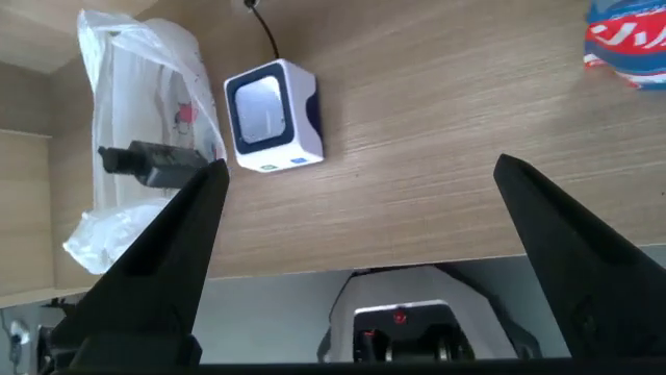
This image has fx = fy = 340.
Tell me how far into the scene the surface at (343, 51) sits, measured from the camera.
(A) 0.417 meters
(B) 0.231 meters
A

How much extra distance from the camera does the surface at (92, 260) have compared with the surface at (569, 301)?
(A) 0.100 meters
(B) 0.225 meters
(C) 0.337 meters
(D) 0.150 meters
C

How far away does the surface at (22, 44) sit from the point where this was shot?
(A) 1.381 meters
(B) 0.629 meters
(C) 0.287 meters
B

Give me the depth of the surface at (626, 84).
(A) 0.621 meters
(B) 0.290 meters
B

